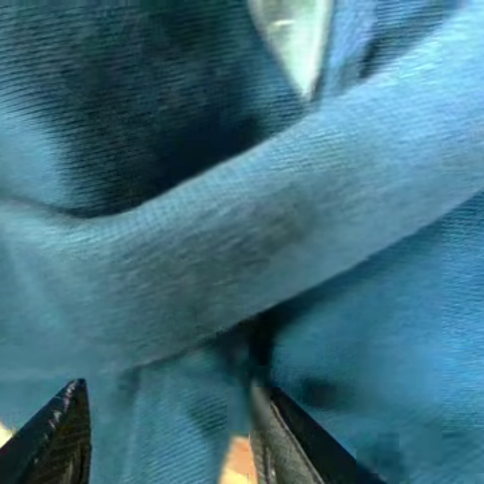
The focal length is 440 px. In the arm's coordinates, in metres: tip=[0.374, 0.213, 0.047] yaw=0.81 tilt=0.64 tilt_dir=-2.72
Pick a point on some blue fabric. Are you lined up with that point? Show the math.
Blue fabric: at (51, 174)
Spot straight below the gripper: (205, 379)
Gap right in the image ≈ -0.021 m
Gap up in the image ≈ 0.049 m
Image right, in the arm's axes = (cos(yaw), sin(yaw)) = (cos(0.81), sin(0.81)) = (0.689, 0.724)
Image up, in the arm's axes = (-sin(yaw), cos(yaw)) = (-0.724, 0.689)
Move = gap right × image right + gap up × image up = -0.021 × (0.689, 0.724) + 0.049 × (-0.724, 0.689) = (-0.050, 0.019) m
Target = tip + move = (0.374, 0.213) + (-0.050, 0.019) = (0.324, 0.232) m
Length of the move = √((-0.050)² + 0.019²) = 0.053 m
Lined up (within 0.02 m)? 0.053 ≥ 0.02, so no
